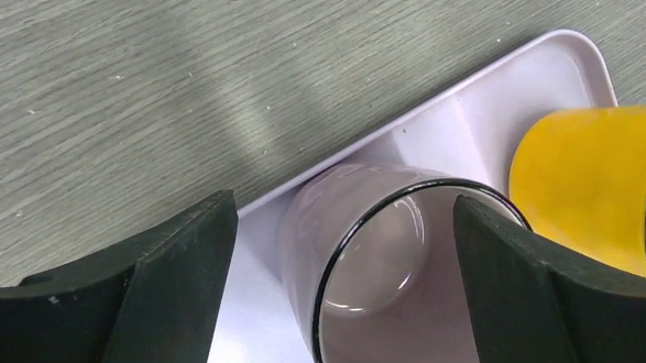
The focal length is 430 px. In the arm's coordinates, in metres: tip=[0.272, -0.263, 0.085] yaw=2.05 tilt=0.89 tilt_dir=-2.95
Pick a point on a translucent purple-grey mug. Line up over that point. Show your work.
Translucent purple-grey mug: pixel (383, 316)
Where the gripper would land: (343, 201)
Error right in the image ≈ 0.041 m
Error up in the image ≈ -0.069 m
Image right, in the arm's axes = (cos(yaw), sin(yaw)) = (cos(2.05), sin(2.05)) = (-0.461, 0.887)
Image up, in the arm's axes = (-sin(yaw), cos(yaw)) = (-0.887, -0.461)
Move = error right × image right + error up × image up = 0.041 × (-0.461, 0.887) + (-0.069) × (-0.887, -0.461) = (0.042, 0.068) m
Target = tip + move = (0.272, -0.263) + (0.042, 0.068) = (0.314, -0.195) m
Length of the move = √(0.042² + 0.068²) = 0.080 m
Lined up to begin with (within 0.02 m)? 0.080 ≥ 0.02, so no
